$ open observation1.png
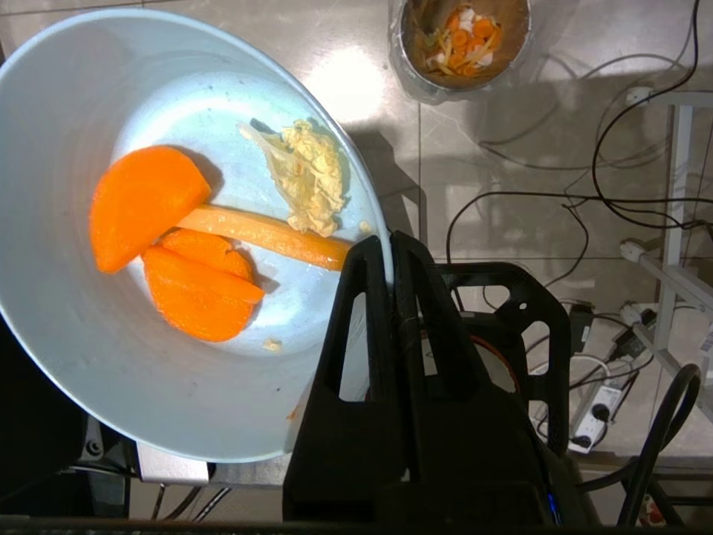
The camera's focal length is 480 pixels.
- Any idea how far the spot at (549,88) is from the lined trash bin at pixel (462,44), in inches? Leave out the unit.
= 8.5
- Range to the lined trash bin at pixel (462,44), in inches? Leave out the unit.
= 37.9
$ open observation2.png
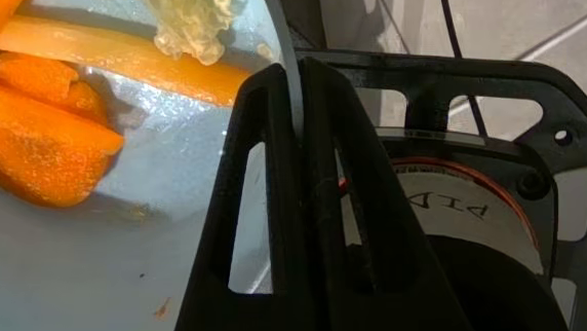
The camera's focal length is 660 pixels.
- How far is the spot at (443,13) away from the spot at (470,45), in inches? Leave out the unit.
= 2.2
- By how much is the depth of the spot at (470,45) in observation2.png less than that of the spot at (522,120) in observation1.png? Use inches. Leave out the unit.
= 10.4
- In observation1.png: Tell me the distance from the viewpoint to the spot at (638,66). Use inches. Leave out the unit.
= 38.8
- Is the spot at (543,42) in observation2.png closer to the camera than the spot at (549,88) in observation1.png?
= yes
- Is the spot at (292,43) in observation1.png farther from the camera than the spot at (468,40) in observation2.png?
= yes
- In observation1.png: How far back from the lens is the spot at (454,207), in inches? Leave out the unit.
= 44.5
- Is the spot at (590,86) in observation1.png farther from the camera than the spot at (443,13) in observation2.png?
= yes
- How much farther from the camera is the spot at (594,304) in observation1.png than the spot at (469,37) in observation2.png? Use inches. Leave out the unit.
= 16.6
